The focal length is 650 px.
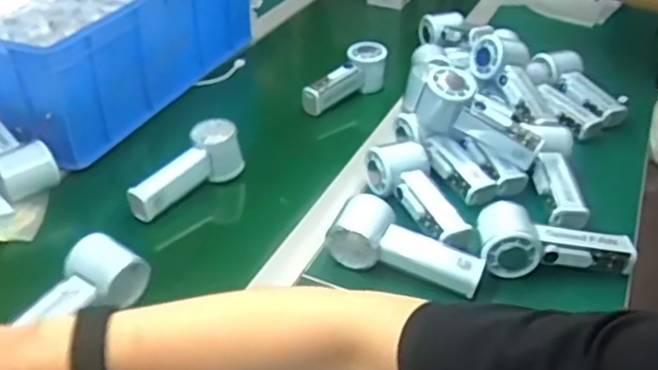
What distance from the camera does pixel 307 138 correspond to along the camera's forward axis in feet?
4.32

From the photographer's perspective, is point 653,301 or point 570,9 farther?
point 570,9

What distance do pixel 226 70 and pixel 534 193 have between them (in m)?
0.52

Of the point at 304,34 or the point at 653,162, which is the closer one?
the point at 653,162

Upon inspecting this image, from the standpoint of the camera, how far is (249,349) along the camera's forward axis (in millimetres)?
406

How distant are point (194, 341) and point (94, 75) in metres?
0.49

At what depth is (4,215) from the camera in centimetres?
70.3

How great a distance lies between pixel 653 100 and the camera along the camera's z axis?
942mm

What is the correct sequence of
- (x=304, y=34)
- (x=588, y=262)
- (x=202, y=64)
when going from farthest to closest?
(x=304, y=34) > (x=202, y=64) > (x=588, y=262)

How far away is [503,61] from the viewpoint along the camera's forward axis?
887 millimetres

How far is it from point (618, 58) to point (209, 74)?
0.64m

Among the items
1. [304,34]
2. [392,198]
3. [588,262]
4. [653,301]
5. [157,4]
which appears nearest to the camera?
[588,262]

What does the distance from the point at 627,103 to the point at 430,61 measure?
0.29 meters

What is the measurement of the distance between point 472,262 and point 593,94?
437mm

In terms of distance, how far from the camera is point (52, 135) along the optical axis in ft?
2.60

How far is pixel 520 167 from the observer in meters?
0.78

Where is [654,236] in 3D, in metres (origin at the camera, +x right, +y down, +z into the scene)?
(0.496, 0.078, 1.005)

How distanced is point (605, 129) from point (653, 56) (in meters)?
0.19

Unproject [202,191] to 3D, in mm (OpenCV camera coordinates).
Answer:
(-157, 8, 805)

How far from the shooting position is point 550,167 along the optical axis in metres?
0.79

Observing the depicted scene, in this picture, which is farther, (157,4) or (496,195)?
(157,4)

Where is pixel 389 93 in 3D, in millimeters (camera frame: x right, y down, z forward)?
(93, -141, 1010)

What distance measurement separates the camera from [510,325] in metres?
0.34
